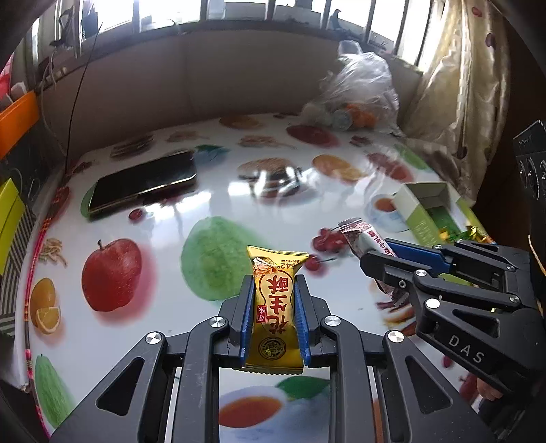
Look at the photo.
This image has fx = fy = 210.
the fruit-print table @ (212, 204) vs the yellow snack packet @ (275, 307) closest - the yellow snack packet
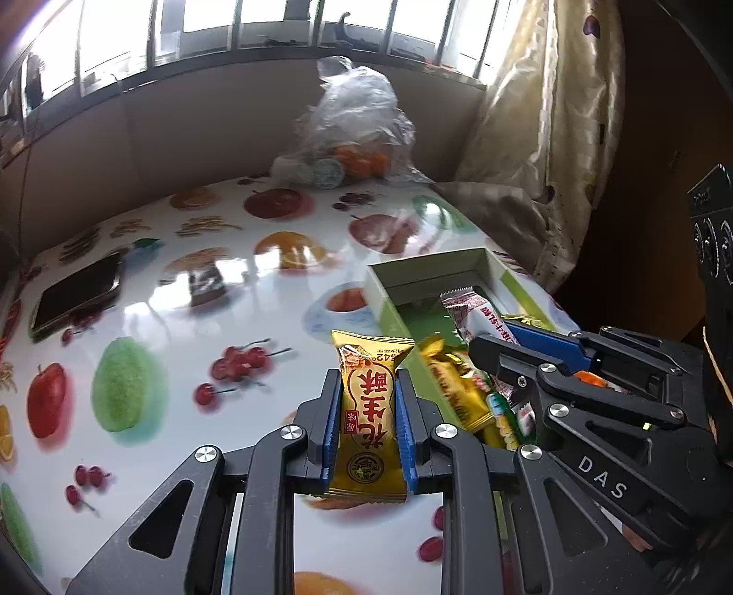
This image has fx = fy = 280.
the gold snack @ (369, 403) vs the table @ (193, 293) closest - the gold snack
